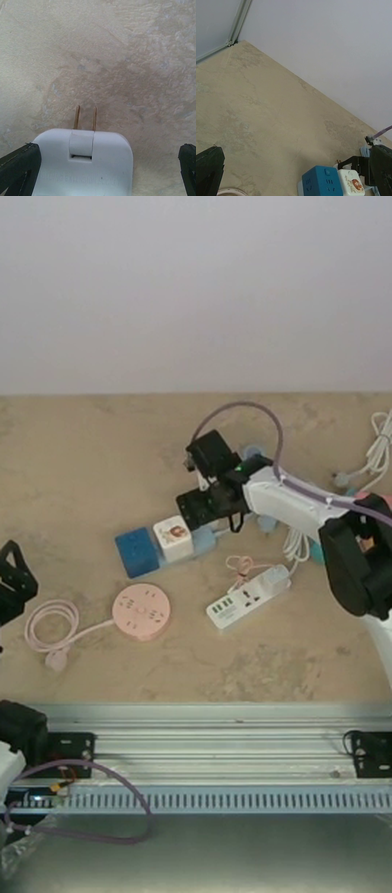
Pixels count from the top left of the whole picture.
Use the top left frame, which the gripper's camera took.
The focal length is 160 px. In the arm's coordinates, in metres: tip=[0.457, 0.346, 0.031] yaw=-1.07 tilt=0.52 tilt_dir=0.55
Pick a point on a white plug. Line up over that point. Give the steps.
White plug: pixel (83, 163)
Spot straight below the gripper: (109, 152)
Gap right in the picture ≈ -0.015 m
Gap up in the picture ≈ -0.007 m
Picture right, in the arm's axes = (cos(yaw), sin(yaw)) = (cos(-1.07), sin(-1.07)) = (0.480, -0.877)
Picture up, in the arm's axes = (-sin(yaw), cos(yaw)) = (0.877, 0.480)
Move = gap right × picture right + gap up × picture up = -0.015 × (0.480, -0.877) + (-0.007) × (0.877, 0.480) = (-0.013, 0.010) m
Goal = tip + move = (0.457, 0.346) + (-0.013, 0.010) = (0.444, 0.356) m
Length of the move = √((-0.013)² + 0.010²) = 0.016 m
Lined up before the move (within 0.02 m)? 0.016 < 0.02, so yes
